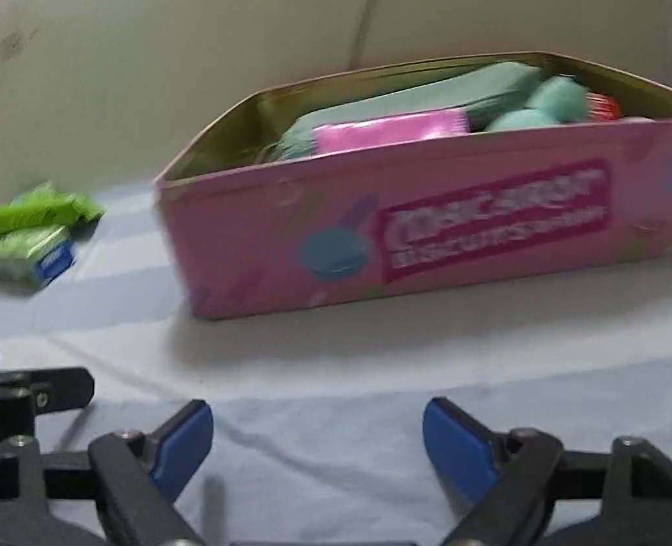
Point column 377, row 424: less than 10 centimetres from camera?
[A] Yes [B] No
Answer: [B] No
Camera distance of point column 66, row 64?
[A] 86.9 centimetres [B] 44.8 centimetres [C] 168.8 centimetres
Answer: [B] 44.8 centimetres
Depth estimate for point column 219, row 99, please.
[A] 47.6 centimetres [B] 76.7 centimetres [C] 29.6 centimetres
Answer: [A] 47.6 centimetres
need distance point column 377, row 424 to point column 372, row 50
[A] 83.9 centimetres [B] 39.3 centimetres
Answer: [B] 39.3 centimetres
At what distance from the camera does point column 8, row 427 appear?
[A] 51.8 centimetres [B] 6.3 centimetres [C] 12.8 centimetres [D] 25.7 centimetres
Answer: [C] 12.8 centimetres
What's the distance from my viewpoint to point column 586, row 298?
[A] 20.3 centimetres [B] 12.4 centimetres
Answer: [A] 20.3 centimetres
